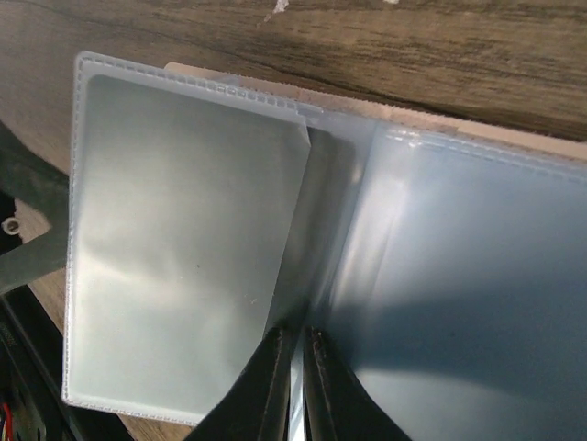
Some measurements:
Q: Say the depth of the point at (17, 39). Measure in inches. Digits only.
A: 9.0
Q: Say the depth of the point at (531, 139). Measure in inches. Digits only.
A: 2.4
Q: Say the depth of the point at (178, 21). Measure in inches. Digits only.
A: 5.0
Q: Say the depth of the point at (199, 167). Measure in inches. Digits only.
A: 3.2
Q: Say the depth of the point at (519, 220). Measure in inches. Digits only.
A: 2.4
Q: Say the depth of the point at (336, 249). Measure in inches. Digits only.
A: 3.4
